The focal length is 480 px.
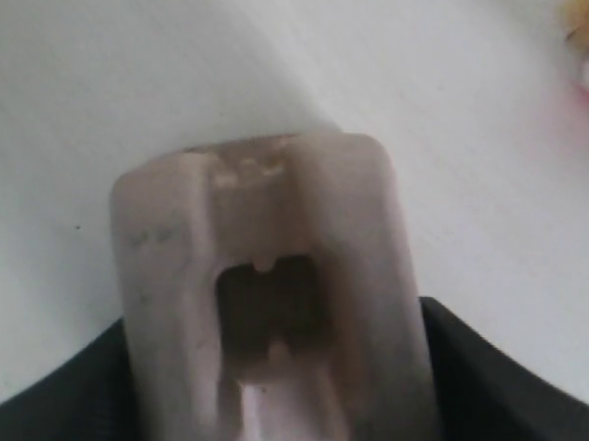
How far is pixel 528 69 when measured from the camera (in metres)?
0.143

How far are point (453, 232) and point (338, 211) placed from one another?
0.070m

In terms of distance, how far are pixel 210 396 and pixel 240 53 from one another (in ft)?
0.302

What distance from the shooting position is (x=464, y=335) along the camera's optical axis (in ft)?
0.324

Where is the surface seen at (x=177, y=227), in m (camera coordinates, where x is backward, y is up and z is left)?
(-0.085, -0.001, 0.020)

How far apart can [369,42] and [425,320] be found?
0.263 feet

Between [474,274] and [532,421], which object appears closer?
[532,421]

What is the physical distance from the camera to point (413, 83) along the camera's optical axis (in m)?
0.140

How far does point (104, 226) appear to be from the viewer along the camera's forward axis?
135 mm

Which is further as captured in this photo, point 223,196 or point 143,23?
point 143,23

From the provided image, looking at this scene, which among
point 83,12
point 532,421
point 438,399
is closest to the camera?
point 532,421

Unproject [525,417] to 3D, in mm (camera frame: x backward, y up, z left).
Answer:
(-72, -28, -33)

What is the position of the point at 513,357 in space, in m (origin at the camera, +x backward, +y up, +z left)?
(-0.148, -0.041, -0.065)

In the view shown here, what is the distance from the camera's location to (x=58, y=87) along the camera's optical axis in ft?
0.431

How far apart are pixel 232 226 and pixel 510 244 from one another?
3.73 inches

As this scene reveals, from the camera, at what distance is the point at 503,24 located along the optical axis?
0.141 m

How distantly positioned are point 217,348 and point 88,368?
22mm

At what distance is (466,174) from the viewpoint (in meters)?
0.143

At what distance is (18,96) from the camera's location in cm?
13.1

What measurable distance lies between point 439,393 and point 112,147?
0.337ft

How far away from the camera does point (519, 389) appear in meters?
0.080

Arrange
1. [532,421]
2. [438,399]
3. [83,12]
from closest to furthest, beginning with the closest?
[532,421] < [438,399] < [83,12]

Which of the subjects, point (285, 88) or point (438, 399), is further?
point (285, 88)
